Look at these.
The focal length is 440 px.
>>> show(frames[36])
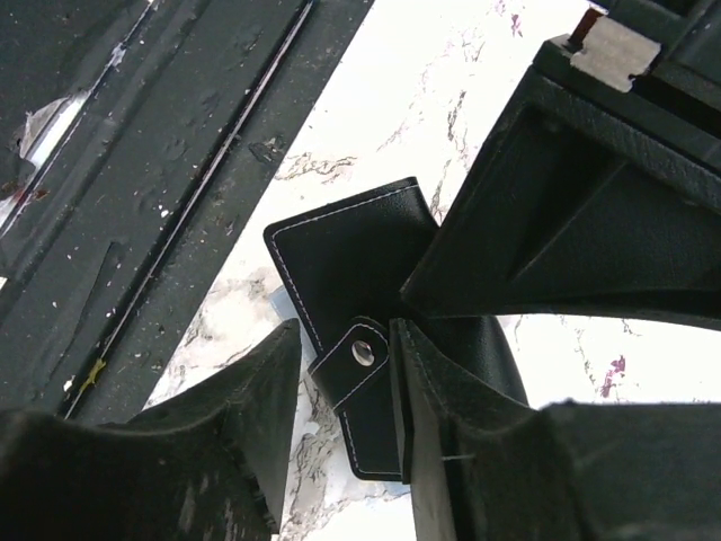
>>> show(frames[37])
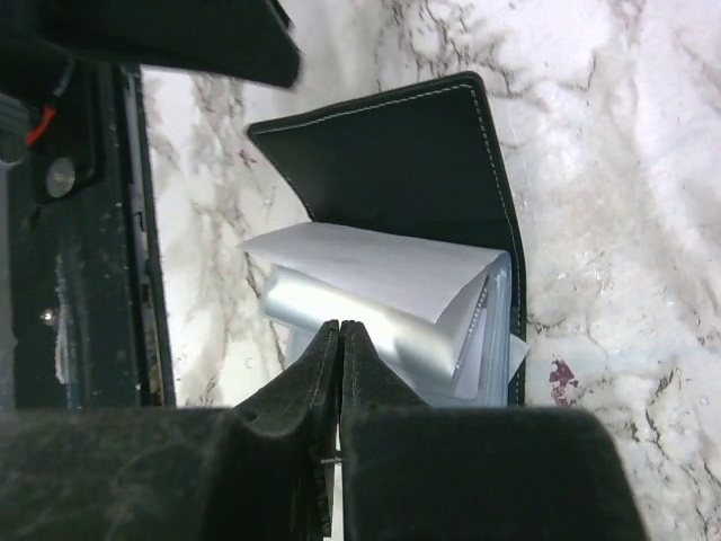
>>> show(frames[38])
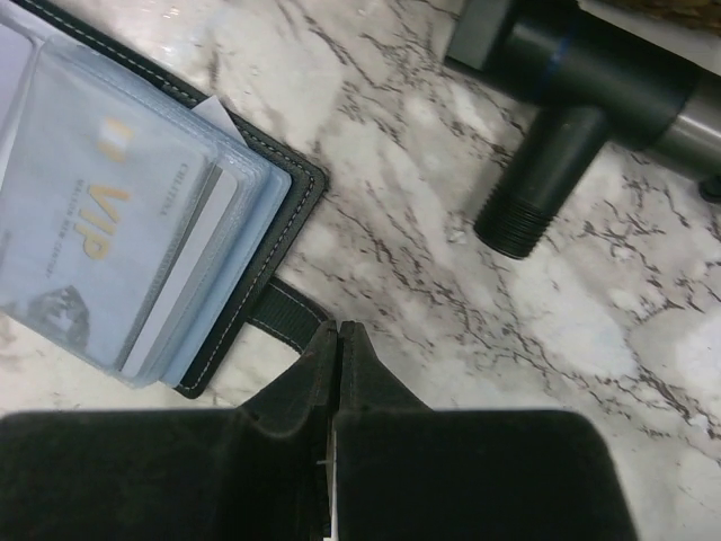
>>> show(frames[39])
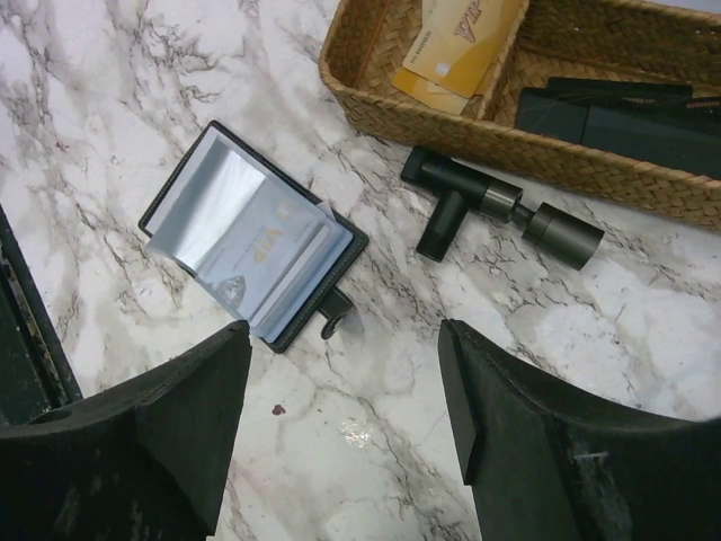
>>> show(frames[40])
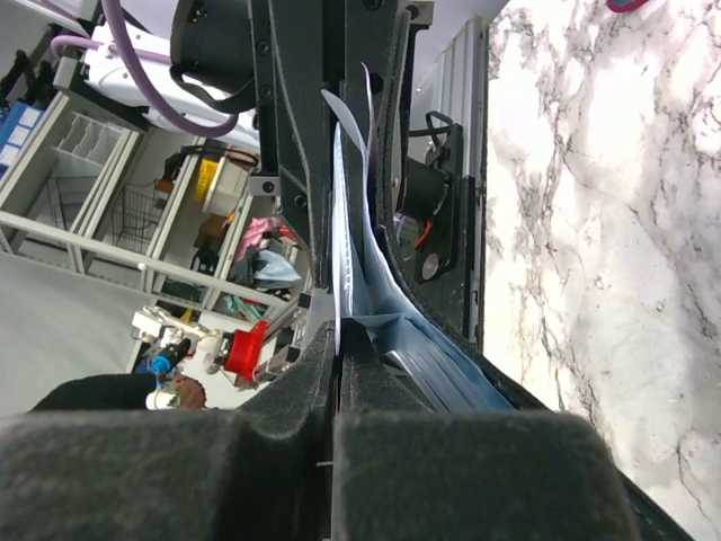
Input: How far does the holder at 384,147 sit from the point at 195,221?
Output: 246.0cm
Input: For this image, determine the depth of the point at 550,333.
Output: 31.0cm
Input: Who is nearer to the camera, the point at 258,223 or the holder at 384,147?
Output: the holder at 384,147
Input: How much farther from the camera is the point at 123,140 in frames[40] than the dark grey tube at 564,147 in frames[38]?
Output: 203.7cm
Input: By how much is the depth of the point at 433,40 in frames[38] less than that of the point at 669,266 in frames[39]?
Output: 14.0cm
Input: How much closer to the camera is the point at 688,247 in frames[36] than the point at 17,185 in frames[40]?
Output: 185.0cm
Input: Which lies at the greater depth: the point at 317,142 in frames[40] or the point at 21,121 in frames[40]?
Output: the point at 21,121 in frames[40]
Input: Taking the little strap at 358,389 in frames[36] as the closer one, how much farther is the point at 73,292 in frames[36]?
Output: 3.9cm
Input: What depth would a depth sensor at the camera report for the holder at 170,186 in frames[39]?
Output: 34.2cm
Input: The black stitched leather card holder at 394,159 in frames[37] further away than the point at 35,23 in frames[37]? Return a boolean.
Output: true
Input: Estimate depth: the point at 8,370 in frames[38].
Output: 18.1cm
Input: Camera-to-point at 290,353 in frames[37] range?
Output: 22.7cm
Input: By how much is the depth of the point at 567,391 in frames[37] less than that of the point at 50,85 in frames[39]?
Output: 20.9cm
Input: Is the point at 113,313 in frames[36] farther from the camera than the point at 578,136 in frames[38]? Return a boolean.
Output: true
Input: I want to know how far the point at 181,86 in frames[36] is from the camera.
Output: 21.9cm
